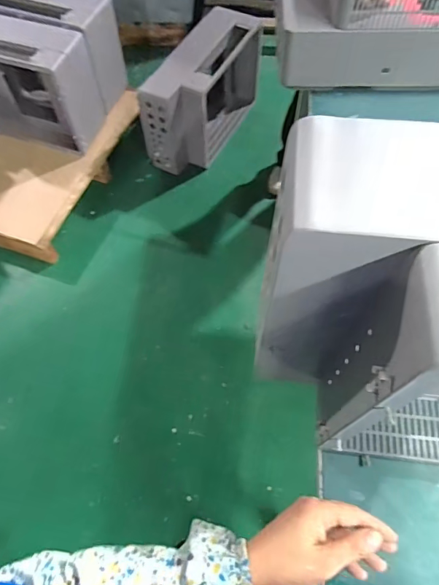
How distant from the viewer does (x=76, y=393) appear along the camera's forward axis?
4.278 ft

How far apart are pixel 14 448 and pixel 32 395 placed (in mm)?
154

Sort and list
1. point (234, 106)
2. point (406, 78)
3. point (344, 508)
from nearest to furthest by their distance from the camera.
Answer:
1. point (344, 508)
2. point (406, 78)
3. point (234, 106)

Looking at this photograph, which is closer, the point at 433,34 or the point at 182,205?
the point at 433,34

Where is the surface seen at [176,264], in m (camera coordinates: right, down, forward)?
(-0.158, -0.103, 1.532)

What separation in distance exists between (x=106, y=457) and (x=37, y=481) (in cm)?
19.7

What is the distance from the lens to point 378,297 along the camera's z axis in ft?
1.165

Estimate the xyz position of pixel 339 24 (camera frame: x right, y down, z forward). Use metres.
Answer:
(0.211, -0.473, 0.751)

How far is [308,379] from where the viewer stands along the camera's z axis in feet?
1.971

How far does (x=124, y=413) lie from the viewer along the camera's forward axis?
1.288 metres

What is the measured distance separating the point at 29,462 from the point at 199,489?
0.497 meters

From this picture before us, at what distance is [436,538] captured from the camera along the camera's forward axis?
21.07 inches

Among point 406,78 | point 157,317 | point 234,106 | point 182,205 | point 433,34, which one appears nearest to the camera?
point 433,34

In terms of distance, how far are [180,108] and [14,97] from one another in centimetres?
69.9

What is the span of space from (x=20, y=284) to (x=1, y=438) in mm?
510

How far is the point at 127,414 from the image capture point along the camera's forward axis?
4.220 feet

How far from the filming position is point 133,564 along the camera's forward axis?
0.335m

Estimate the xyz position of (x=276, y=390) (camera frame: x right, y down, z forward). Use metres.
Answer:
(0.174, 0.297, 1.284)

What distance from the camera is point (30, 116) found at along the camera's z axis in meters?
1.733

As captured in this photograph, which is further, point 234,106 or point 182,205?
point 234,106

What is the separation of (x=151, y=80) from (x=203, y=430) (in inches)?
45.24

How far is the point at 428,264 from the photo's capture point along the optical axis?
289 millimetres

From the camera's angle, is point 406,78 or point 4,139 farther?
point 4,139
